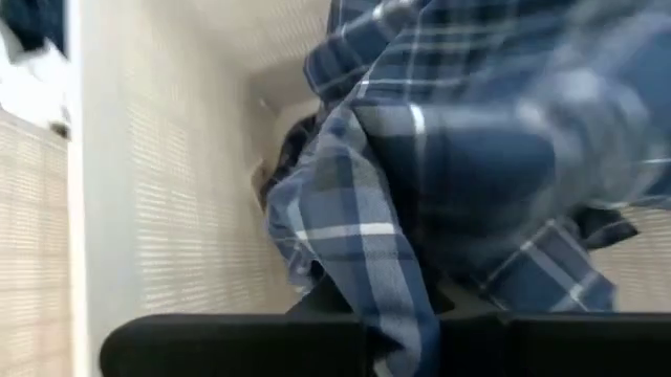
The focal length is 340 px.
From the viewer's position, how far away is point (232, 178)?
0.26 m

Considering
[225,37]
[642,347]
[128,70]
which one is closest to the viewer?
[642,347]

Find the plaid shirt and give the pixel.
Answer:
(440, 178)

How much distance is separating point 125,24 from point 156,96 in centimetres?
4.0

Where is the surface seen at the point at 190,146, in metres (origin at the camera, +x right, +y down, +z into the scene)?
(-0.098, -0.030, 0.224)

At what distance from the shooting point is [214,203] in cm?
23.7

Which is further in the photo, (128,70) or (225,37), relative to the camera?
(225,37)

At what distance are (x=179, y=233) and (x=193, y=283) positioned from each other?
0.100 ft

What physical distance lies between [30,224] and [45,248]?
2.3cm

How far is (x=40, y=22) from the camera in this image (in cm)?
33.8

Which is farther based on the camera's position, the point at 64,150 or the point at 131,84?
the point at 64,150

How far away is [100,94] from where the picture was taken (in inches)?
6.32

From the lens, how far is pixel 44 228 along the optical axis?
283 millimetres

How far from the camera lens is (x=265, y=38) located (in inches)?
10.29

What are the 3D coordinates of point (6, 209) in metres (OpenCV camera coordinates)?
(-0.250, 0.014, 0.254)

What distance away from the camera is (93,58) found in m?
0.16

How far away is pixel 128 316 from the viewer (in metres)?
0.15

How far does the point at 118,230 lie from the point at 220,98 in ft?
0.48
